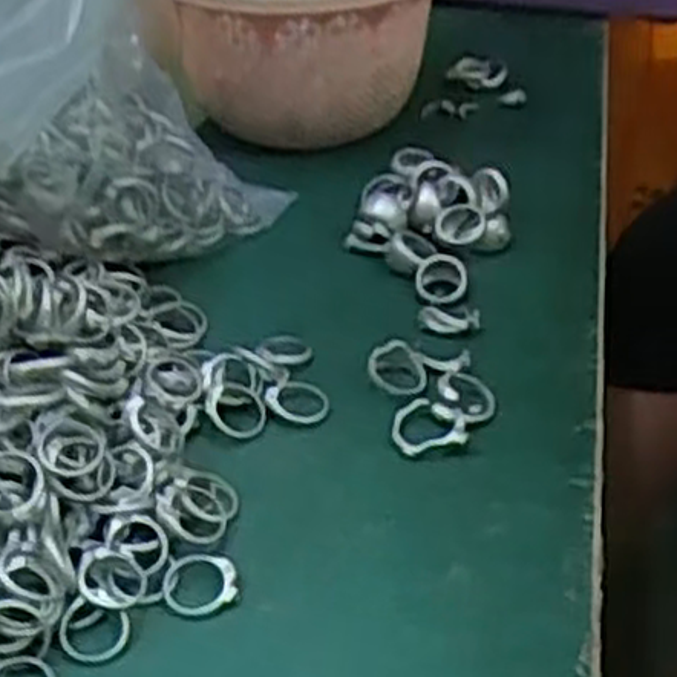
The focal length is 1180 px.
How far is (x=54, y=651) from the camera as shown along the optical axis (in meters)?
0.330

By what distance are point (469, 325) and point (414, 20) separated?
0.563 feet

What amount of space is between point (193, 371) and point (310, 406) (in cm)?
4.3

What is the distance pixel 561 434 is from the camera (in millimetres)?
409

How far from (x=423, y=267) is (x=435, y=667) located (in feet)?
0.657

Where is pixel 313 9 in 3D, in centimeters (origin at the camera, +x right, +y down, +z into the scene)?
(-1.0, -13.9, 51.5)

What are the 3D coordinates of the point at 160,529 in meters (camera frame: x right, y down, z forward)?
(-0.054, 0.058, 0.358)

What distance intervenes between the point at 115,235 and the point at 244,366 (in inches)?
3.50

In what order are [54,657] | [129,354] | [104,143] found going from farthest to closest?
[104,143] → [129,354] → [54,657]

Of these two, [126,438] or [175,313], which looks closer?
[126,438]

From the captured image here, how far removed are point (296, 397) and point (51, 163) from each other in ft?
0.405

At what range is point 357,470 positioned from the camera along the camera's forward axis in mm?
398

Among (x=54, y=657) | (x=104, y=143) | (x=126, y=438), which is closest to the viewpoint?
(x=54, y=657)

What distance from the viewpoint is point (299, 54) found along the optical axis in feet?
1.773

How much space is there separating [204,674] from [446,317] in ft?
0.613

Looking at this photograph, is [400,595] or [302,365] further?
[302,365]

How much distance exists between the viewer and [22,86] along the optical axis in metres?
0.345

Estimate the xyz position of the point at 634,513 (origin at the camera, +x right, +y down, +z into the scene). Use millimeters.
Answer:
(308, 182, 1211)

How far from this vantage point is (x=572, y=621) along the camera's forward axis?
33.9cm

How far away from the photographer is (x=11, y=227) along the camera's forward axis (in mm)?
433

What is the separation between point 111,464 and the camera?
0.369 meters

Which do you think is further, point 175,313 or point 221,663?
point 175,313

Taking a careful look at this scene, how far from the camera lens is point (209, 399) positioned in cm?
41.1
